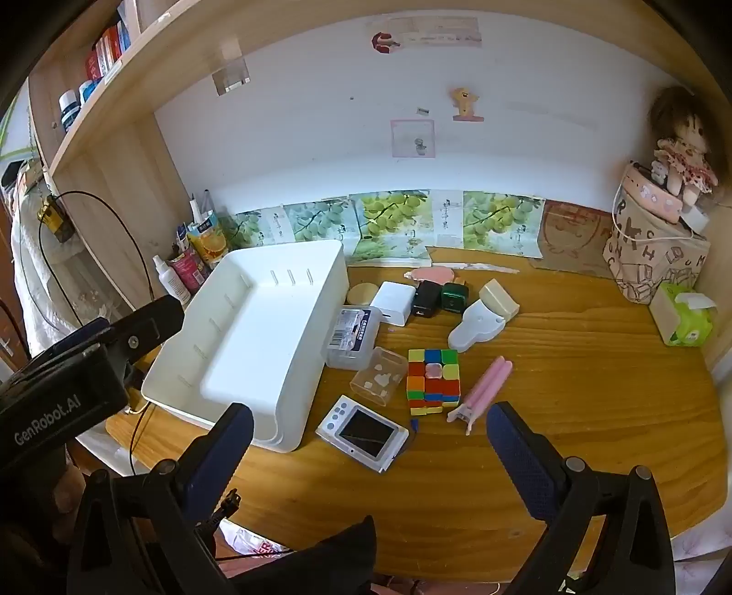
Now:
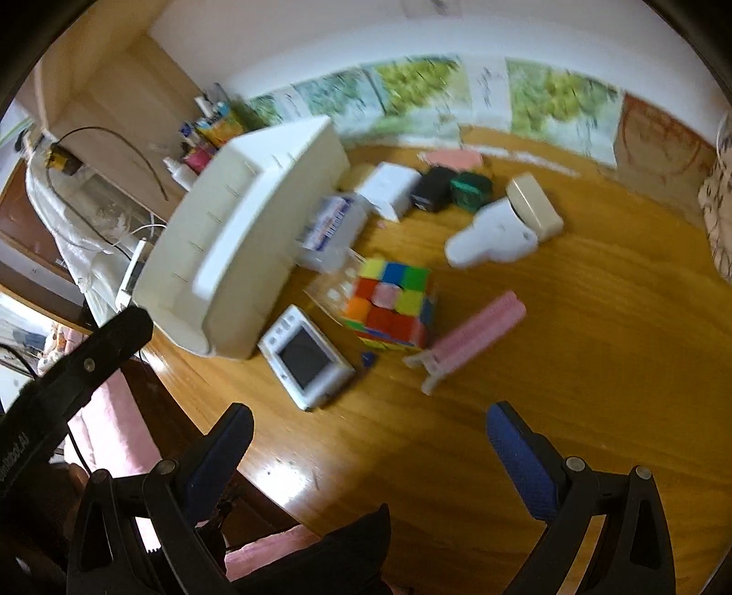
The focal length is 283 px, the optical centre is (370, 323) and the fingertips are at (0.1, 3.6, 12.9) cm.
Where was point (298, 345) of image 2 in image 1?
[358, 424]
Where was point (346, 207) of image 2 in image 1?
[365, 316]
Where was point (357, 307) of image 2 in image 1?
[415, 382]
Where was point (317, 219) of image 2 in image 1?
[344, 327]
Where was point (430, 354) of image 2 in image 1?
[464, 406]
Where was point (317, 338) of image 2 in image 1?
[374, 415]
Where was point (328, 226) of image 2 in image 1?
[356, 331]
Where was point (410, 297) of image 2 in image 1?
[451, 368]
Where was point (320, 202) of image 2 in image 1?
[340, 313]
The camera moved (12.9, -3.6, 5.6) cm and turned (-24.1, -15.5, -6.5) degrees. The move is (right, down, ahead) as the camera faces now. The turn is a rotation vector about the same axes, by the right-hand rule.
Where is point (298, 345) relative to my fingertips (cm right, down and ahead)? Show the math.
Match in image 1: (358, 424)
Lens distortion: small
Without the rotation = (358, 424) rotated by (24.1, 15.5, 6.5) degrees = (431, 304)
Parallax in x = 431 − 298 = 133 px
Pixels from centre = 431 − 370 = 61 px
Depth = (focal length × move right − pixels from centre × move ahead) / parallax = (283 × 12.9 − 61 × 5.6) / 133 = (3650.7 − 341.6) / 133 = 3309.1 / 133 = 24.9 cm
Right of the camera ≈ -6.5 cm
Down from the camera ≈ 2.0 cm
From the fingertips = (right, down, depth) − fingertips = (-6.5, 2.0, 24.9) − (0.1, 3.6, 12.9) = (-6.6, -1.6, 12.0) cm
If I closed now, would that point be between the fingertips? no
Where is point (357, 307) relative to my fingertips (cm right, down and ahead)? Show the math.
Match in image 1: (415, 382)
Lens distortion: small
Without the rotation = (415, 382) rotated by (24.1, 15.5, 6.5) degrees = (499, 270)
Parallax in x = 499 − 357 = 142 px
Pixels from centre = 499 − 370 = 129 px
Depth = (focal length × move right − pixels from centre × move ahead) / parallax = (283 × 12.9 − 129 × 5.6) / 142 = (3650.7 − 722.4) / 142 = 2928.3 / 142 = 20.6 cm
Right of the camera = (x − centre x) × depth / focal length = (357 − 370) × 20.6 / 283 = -0.9 cm
Down from the camera = (y − centre y) × depth / focal length = (307 − 323) × 20.6 / 283 = -1.2 cm
From the fingertips = (right, down, depth) − fingertips = (-0.9, -1.2, 20.6) − (0.1, 3.6, 12.9) = (-1.0, -4.8, 7.7) cm
If I closed now, would that point be between the fingertips? no
